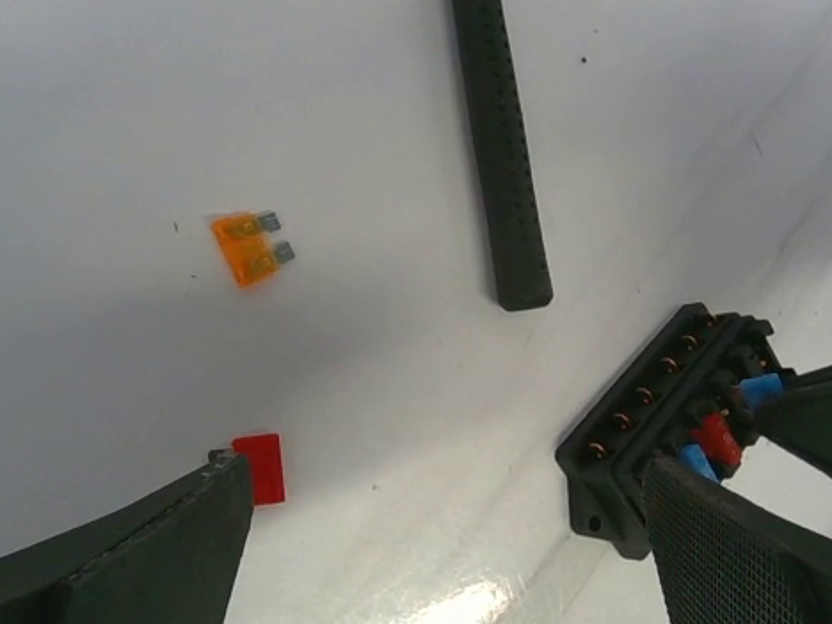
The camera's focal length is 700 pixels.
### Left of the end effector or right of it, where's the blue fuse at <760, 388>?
Compared with the jaws, the blue fuse at <760, 388> is off to the right.

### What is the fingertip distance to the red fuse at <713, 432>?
Straight-line range from the fingertips to the red fuse at <713, 432>: 13.1 cm.

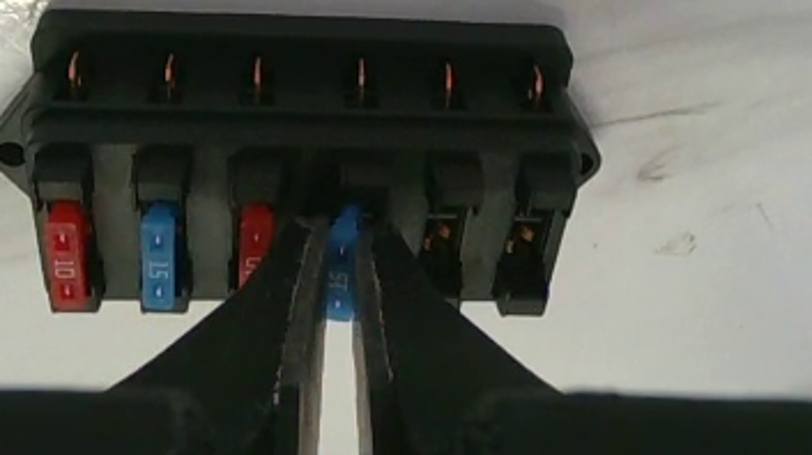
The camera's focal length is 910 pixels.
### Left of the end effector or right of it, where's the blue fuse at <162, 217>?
Compared with the jaws, the blue fuse at <162, 217> is off to the left.

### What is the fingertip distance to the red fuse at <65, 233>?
Straight-line range from the fingertips to the red fuse at <65, 233>: 4.1 cm.

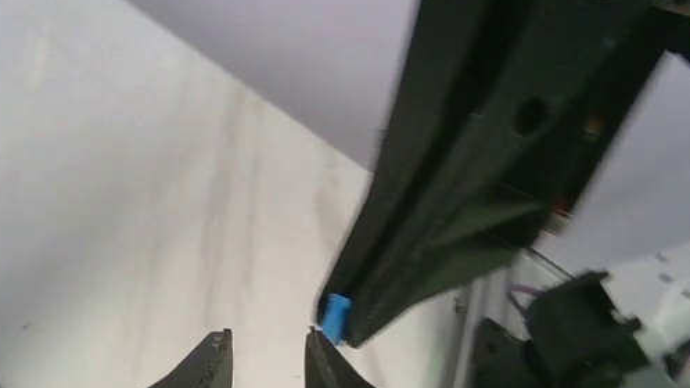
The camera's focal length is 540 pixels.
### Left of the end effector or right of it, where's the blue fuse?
Compared with the jaws, the blue fuse is off to the right.

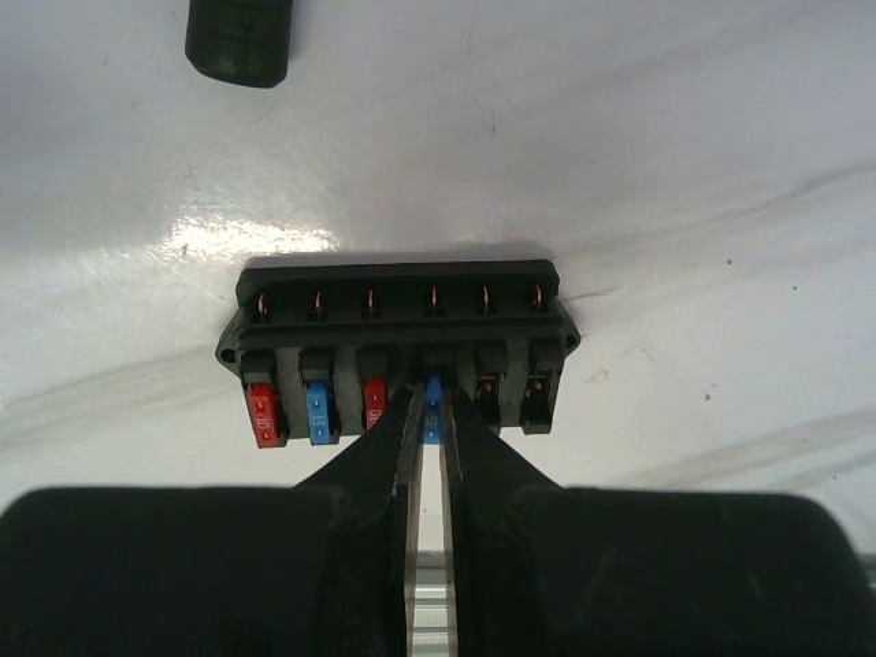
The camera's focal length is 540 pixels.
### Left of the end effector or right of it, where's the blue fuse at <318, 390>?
Compared with the jaws, the blue fuse at <318, 390> is off to the left.

